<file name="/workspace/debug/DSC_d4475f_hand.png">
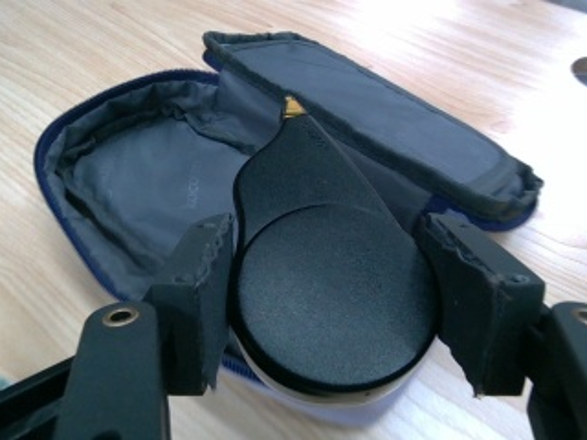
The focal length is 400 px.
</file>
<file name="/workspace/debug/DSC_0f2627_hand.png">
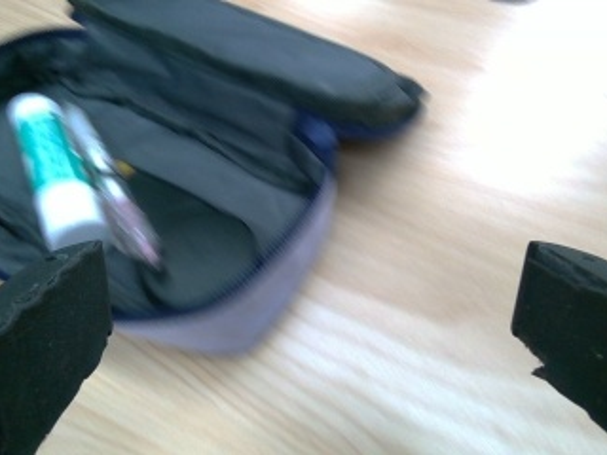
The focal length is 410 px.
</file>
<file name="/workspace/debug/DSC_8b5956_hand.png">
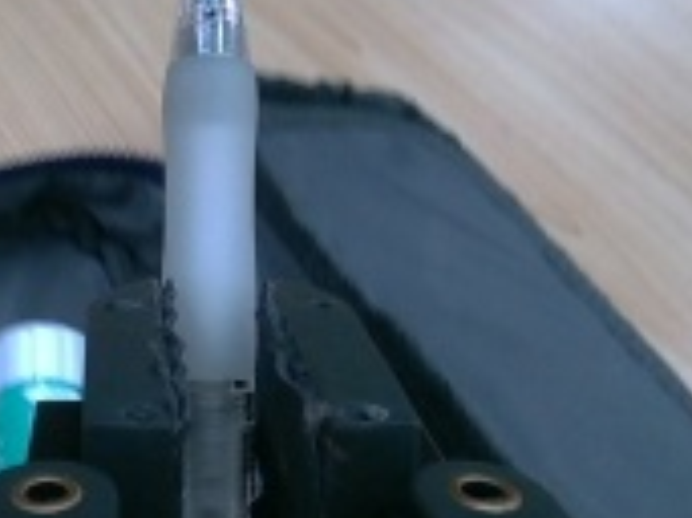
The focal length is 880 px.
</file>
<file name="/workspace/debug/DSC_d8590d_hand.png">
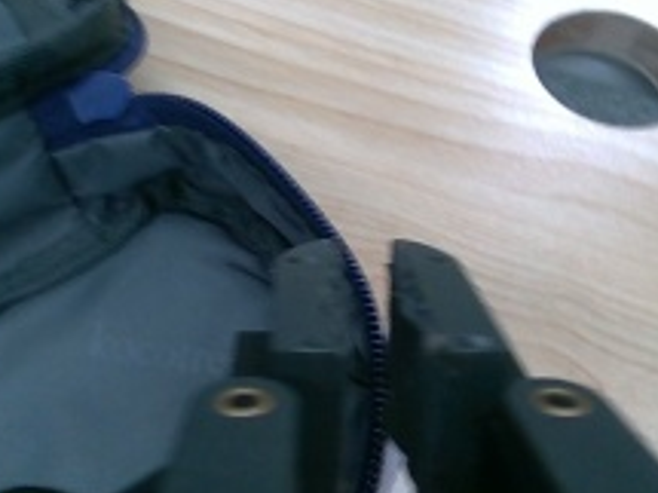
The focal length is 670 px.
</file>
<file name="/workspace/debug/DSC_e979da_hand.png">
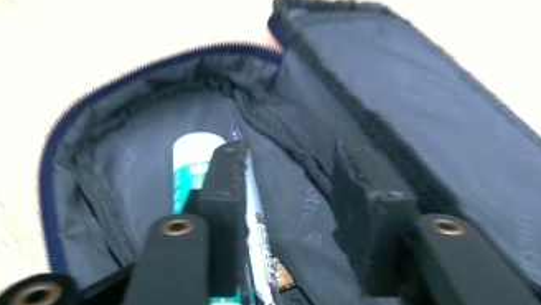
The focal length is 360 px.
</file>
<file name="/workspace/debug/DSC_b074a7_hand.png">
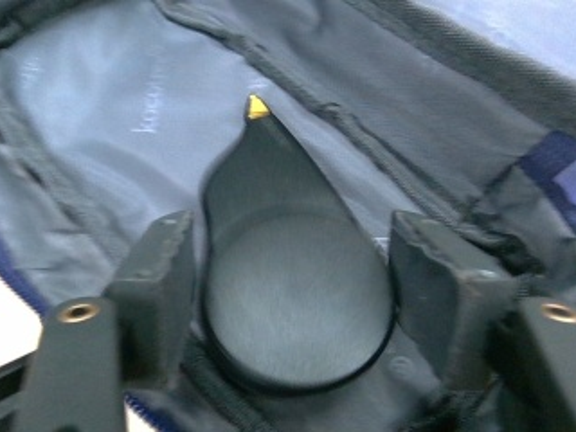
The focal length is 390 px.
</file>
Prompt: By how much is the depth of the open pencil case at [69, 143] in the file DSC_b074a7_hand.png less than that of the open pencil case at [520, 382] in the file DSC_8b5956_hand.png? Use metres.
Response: 0.065

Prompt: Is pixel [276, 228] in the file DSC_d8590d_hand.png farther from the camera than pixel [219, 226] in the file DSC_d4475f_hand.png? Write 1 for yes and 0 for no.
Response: 1

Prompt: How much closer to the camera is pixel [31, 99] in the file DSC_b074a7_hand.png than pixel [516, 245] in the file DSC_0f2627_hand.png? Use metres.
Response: 0.047

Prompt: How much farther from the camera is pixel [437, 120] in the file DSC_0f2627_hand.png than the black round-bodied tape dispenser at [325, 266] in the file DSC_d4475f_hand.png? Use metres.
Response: 0.148

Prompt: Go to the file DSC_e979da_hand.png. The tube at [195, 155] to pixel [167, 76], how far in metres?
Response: 0.048

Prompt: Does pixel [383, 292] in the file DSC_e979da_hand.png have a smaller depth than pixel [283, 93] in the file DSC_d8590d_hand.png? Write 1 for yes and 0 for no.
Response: 1

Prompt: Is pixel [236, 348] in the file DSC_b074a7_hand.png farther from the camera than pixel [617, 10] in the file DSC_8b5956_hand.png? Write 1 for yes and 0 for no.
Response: 0

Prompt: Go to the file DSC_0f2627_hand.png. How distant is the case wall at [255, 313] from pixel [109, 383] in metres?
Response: 0.068

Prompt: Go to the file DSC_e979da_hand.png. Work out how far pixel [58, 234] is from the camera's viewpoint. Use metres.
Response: 0.134

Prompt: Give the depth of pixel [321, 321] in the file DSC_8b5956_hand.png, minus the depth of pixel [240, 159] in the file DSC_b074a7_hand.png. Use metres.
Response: -0.020

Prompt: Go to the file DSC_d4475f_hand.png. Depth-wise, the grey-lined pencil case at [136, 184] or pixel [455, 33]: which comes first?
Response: grey-lined pencil case at [136, 184]

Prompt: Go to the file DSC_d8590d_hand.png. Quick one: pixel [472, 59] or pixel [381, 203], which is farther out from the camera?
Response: pixel [472, 59]

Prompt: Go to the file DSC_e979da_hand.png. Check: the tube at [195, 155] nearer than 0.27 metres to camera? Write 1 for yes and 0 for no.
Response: 1

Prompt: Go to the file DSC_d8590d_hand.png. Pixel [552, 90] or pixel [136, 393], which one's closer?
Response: pixel [136, 393]

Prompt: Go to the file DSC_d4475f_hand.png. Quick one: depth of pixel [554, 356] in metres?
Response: 0.061

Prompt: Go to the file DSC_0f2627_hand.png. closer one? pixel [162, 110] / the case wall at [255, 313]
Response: case wall at [255, 313]

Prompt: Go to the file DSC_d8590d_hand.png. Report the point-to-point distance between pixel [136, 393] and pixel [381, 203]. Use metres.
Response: 0.081

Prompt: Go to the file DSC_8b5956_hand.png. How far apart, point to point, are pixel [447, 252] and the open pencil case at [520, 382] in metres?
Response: 0.041

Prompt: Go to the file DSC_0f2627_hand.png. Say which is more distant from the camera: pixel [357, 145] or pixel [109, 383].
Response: pixel [357, 145]

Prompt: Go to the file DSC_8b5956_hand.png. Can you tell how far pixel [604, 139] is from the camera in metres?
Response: 0.330

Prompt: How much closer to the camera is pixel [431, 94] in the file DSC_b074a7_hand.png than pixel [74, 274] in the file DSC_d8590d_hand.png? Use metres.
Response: 0.052

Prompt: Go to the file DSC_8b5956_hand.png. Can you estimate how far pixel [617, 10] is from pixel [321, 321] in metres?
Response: 0.323

